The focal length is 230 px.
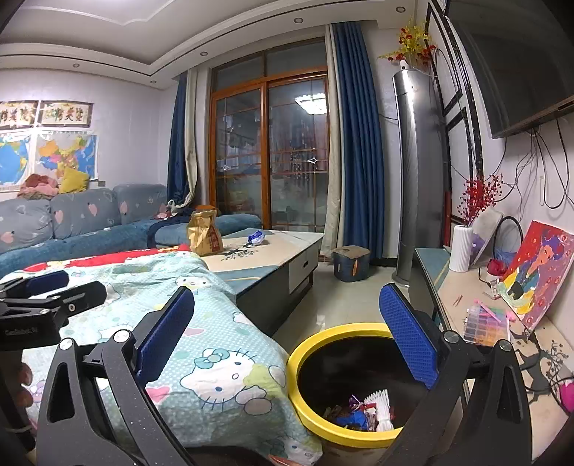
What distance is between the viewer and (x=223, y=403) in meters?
0.192

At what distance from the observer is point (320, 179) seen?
247.9cm

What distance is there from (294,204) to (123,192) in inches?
88.65

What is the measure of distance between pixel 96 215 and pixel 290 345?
2.560m

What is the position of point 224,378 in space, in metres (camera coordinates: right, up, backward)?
(-0.071, -0.168, -0.217)

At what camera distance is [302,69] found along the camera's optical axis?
2167 mm

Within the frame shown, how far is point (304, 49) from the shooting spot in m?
2.140

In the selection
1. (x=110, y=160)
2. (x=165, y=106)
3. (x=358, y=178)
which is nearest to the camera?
(x=358, y=178)

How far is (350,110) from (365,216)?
39.37 inches

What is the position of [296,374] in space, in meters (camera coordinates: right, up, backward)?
(0.014, -0.212, -0.296)

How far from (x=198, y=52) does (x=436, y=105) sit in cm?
280.1

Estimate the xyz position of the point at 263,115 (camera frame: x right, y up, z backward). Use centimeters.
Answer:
(-27.4, 140.5, -247.1)

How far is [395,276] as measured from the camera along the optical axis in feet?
5.828

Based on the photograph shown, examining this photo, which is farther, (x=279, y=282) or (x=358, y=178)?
(x=358, y=178)

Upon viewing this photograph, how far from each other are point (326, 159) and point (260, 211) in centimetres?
102.2

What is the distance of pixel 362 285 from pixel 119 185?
10.314ft

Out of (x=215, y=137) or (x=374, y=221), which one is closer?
(x=374, y=221)

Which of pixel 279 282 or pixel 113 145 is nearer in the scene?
pixel 279 282

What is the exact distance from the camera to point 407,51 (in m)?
1.361

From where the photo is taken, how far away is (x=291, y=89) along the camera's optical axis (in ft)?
7.739

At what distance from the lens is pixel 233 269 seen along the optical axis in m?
1.003

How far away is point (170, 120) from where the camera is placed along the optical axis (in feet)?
9.767

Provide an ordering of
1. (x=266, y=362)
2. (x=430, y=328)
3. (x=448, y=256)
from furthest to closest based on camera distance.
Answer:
(x=448, y=256) > (x=266, y=362) > (x=430, y=328)
